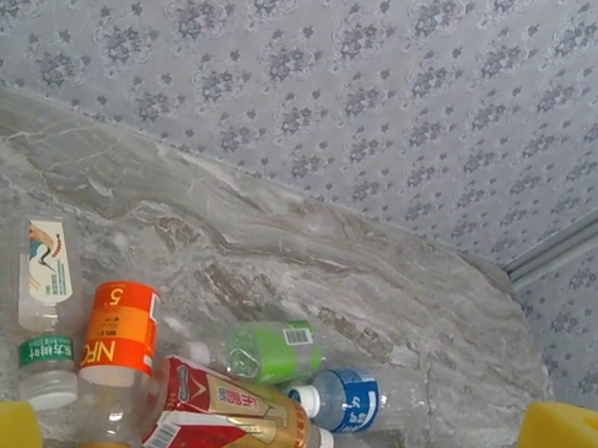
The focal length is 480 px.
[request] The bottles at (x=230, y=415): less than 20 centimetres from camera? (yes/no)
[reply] no
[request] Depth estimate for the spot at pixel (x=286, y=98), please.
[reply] 61.7 centimetres
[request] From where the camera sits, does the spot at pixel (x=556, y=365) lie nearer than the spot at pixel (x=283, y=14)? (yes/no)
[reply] no
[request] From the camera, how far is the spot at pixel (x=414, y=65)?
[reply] 60.4 centimetres
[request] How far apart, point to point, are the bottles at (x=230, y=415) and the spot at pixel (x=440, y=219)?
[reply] 58.4 centimetres
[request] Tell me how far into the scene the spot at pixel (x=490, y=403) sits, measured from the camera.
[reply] 69.2 centimetres
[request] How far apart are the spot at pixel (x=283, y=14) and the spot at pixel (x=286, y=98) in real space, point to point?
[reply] 11.0 centimetres
